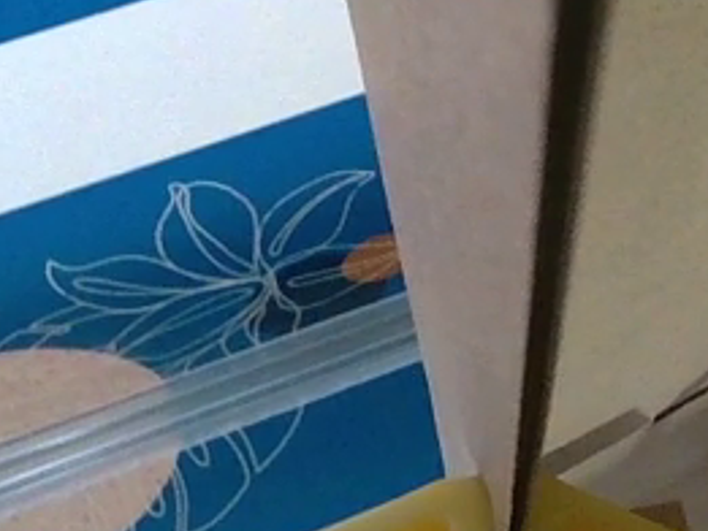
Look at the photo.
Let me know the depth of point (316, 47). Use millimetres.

About 605 millimetres.

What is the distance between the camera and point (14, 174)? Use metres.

It's 0.622 metres away.

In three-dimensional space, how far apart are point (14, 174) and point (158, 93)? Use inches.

~3.7 inches

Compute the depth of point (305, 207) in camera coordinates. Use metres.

That's 0.728 metres.

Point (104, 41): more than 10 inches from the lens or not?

yes

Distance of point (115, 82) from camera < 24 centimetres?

no

